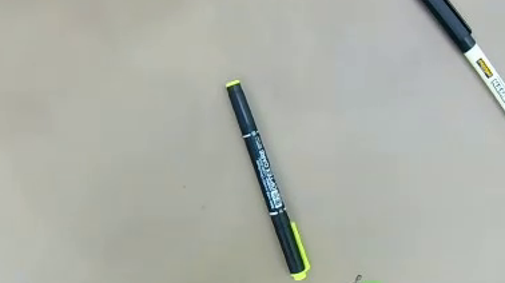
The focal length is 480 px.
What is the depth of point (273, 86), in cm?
30.1
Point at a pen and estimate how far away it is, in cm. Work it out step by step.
Position in the image: (285, 228)
Edges: (233, 80), (303, 278)
Span in pixels = √((303 − 233)² + (278 − 80)²) = 210 px
True span ≈ 13.6 cm
Distance from the camera = focal length × true span / span in pixels = 480 × 13.6 / 210 = 31.1 cm
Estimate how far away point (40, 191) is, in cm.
33.2
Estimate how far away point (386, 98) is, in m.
0.29
